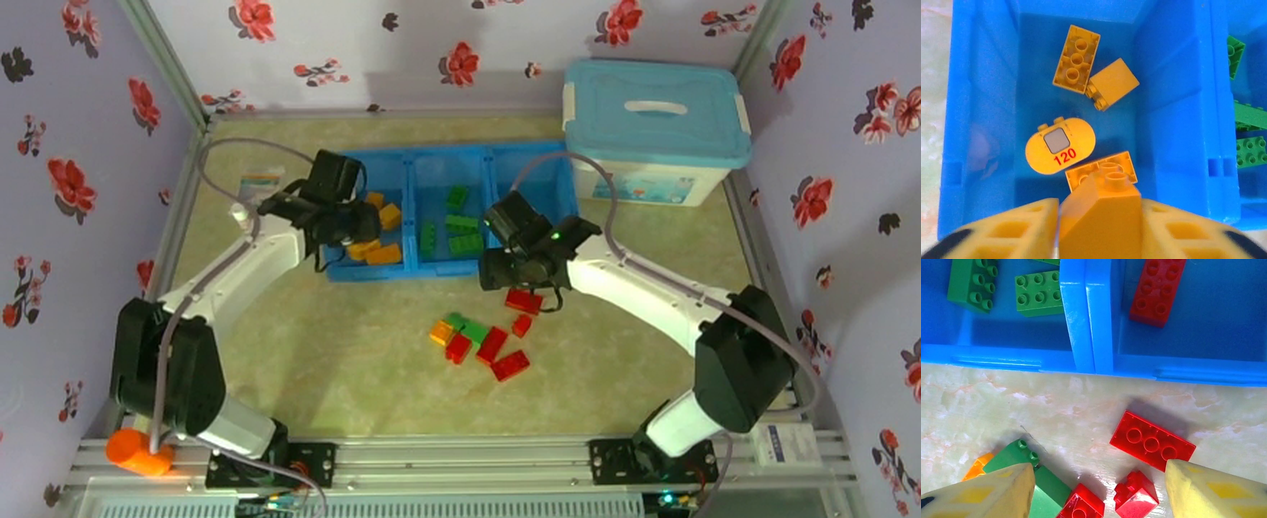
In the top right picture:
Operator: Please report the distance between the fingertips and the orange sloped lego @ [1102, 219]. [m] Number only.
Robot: 0.020
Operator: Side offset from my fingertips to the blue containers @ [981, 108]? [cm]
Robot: 6.8 left
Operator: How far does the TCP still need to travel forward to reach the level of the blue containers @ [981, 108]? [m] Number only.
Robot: 0.044
